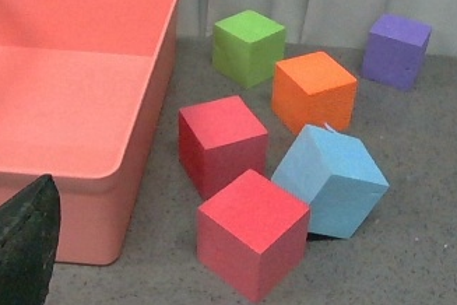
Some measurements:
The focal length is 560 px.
Operator: How much space is there between your fingertips and the block @ 252,225? (Unit: m) Return JSON.
Robot: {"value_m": 0.30}
